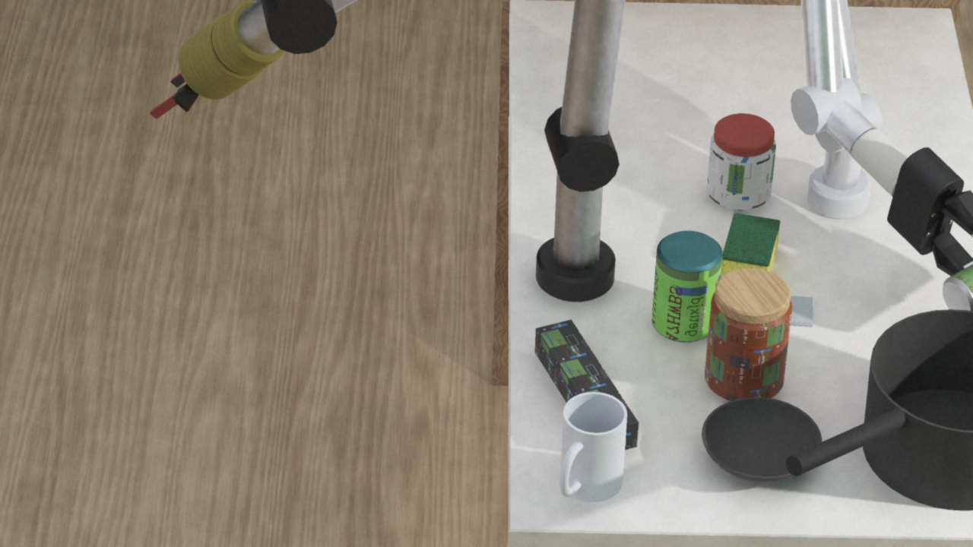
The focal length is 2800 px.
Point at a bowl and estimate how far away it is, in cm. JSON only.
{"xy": [758, 437], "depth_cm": 305.3}
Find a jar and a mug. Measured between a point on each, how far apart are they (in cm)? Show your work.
Jar: pixel (748, 334), depth ≈ 303.1 cm
Mug: pixel (593, 447), depth ≈ 292.6 cm
Offset across the image ≈ 20.7 cm
Depth offset = 303.1 − 292.6 = 10.5 cm
Total distance = √(offset across the image² + depth offset²) = √(20.7² + 10.5²) = 23.2 cm
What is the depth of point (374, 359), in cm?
419.1
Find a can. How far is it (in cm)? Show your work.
Location: (685, 285)
Edge pixels: (681, 341), (691, 231)
Size in pixels = √((691 − 681)² + (341 − 231)²) = 110 px
Physical size ≈ 12.6 cm
Depth = focal length × physical size ÷ size in pixels = 2800 × 12.6 ÷ 110 = 320.7 cm
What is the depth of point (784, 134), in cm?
349.4
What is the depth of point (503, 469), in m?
4.011
